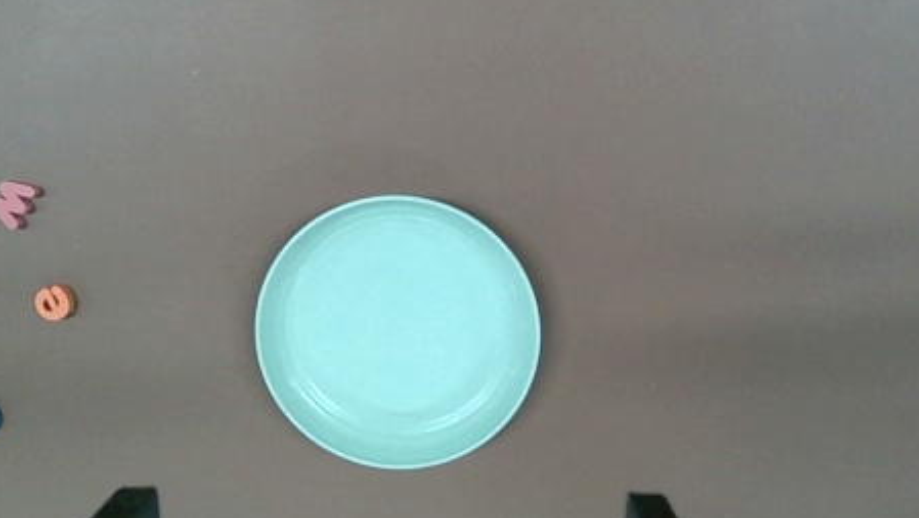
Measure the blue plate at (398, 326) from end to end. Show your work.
Physical span ~ 19.7 cm
Edge pixels: (256, 332), (539, 332)
Span in pixels = 539 - 256 = 283 px
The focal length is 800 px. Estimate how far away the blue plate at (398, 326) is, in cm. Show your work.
Distance from the camera = focal length * physical span / span in pixels = 800 * 19.7 / 283 = 55.7 cm
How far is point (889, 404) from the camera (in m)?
0.57
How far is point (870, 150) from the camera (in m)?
0.54
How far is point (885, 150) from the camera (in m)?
0.54
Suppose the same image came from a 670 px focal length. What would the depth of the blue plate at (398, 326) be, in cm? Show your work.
Distance from the camera = focal length * physical span / span in pixels = 670 * 19.7 / 283 = 46.6 cm
